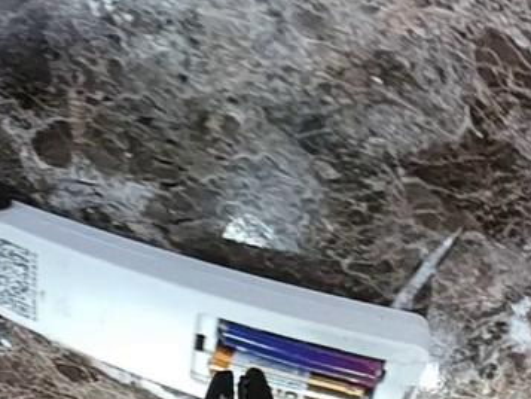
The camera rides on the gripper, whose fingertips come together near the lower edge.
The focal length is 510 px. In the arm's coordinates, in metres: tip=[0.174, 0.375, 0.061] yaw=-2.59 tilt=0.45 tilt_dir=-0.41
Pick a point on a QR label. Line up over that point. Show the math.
QR label: pixel (3, 264)
Going straight down, the gripper lands at: (271, 325)
Offset right in the image ≈ -0.085 m
Offset up in the image ≈ 0.007 m
Image right, in the arm's axes = (cos(yaw), sin(yaw)) = (cos(-2.59), sin(-2.59)) = (-0.852, -0.524)
Image up, in the arm's axes = (-sin(yaw), cos(yaw)) = (0.524, -0.852)
Move = offset right × image right + offset up × image up = -0.085 × (-0.852, -0.524) + 0.007 × (0.524, -0.852) = (0.076, 0.039) m
Target = tip + move = (0.174, 0.375) + (0.076, 0.039) = (0.250, 0.414) m
Distance to move = √(0.076² + 0.039²) = 0.085 m
Lined up before the move (within 0.02 m)? 0.085 ≥ 0.02, so no
